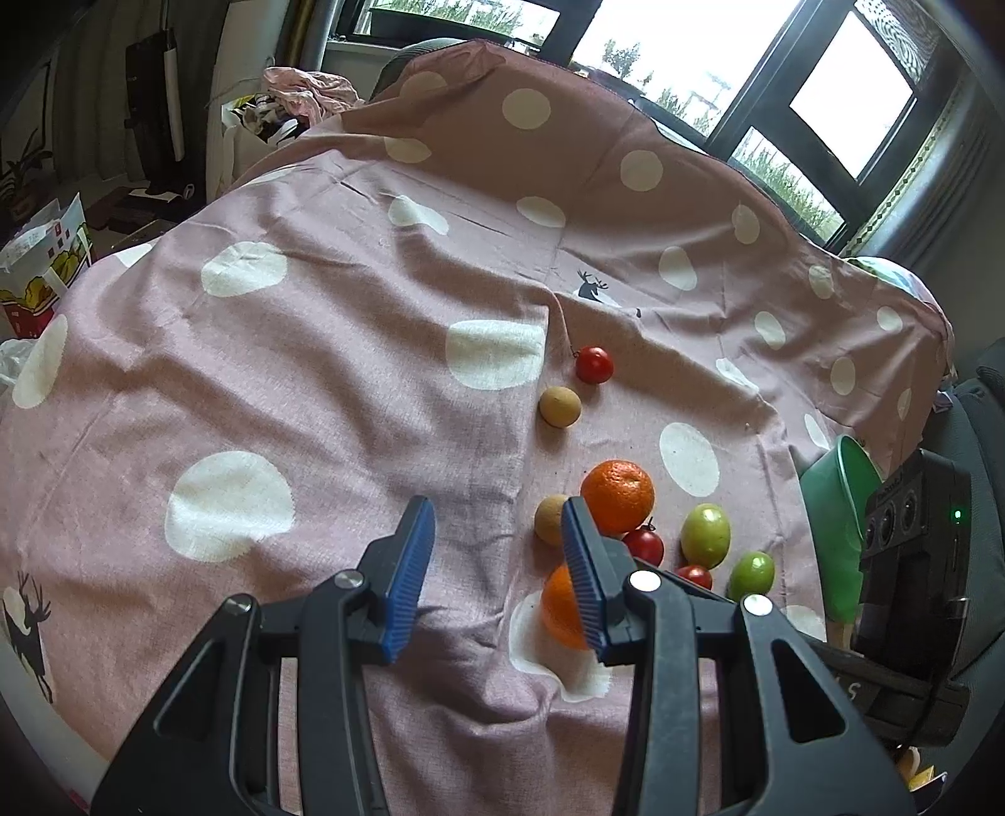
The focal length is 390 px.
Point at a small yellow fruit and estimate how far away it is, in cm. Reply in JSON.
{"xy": [559, 406], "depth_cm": 24.3}
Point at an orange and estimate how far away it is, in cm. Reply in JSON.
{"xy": [619, 494], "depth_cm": 19.7}
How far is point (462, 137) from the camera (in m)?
0.43
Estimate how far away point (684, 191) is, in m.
0.47
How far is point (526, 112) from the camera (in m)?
0.42
